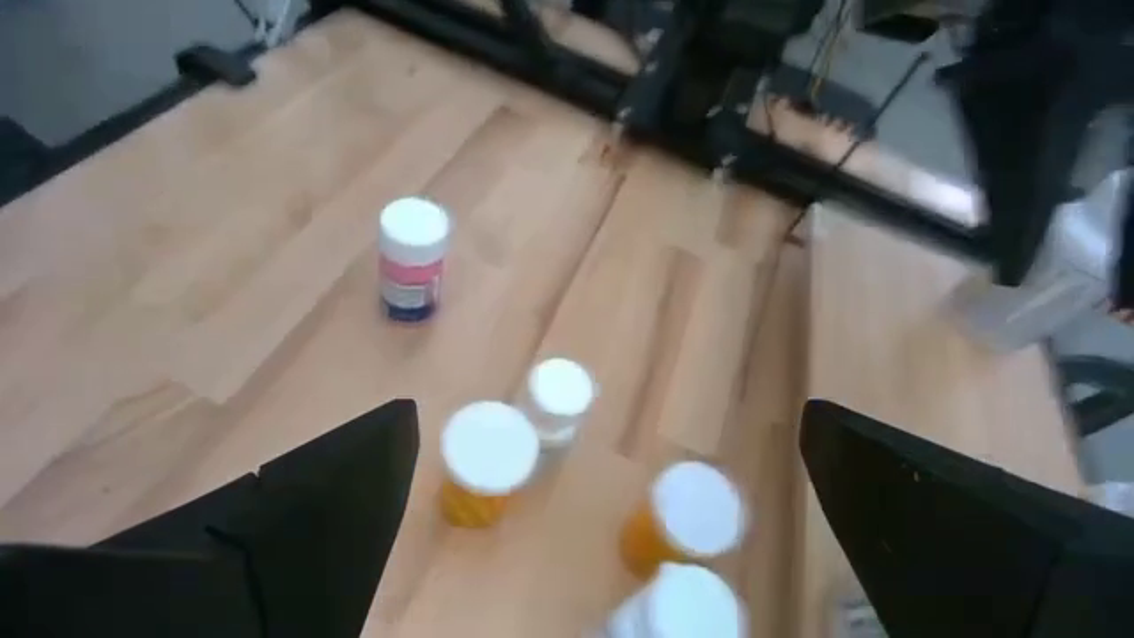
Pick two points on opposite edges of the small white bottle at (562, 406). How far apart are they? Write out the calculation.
Real size ≈ 3.1 cm
Endpoints: (527, 389), (582, 417)
Size in the image = √((582 - 527)² + (417 - 389)²) = 62 px
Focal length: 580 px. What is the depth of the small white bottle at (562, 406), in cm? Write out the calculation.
Depth = focal length × real size / size in the image = 580 × 3.1 / 62 = 29.0 cm
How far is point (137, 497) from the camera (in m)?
0.28
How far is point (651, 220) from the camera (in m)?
0.50
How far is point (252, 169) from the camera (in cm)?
42.0
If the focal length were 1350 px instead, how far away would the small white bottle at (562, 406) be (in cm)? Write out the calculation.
Depth = focal length × real size / size in the image = 1350 × 3.1 / 62 = 67.5 cm
